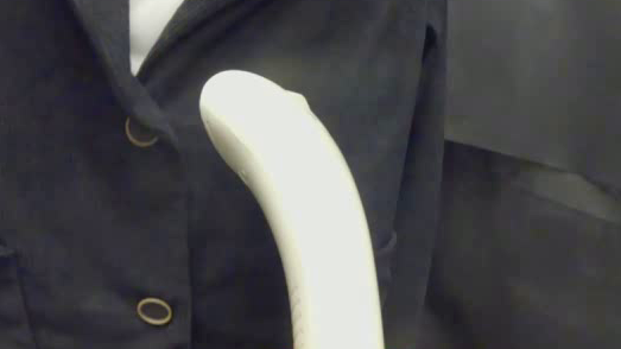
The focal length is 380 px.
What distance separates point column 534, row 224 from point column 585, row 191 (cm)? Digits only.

7.7

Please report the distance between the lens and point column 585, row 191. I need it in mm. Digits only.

333

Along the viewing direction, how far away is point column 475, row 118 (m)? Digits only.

0.455

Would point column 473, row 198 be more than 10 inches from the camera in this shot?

yes

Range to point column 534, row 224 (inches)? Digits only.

15.0

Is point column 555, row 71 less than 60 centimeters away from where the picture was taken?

yes

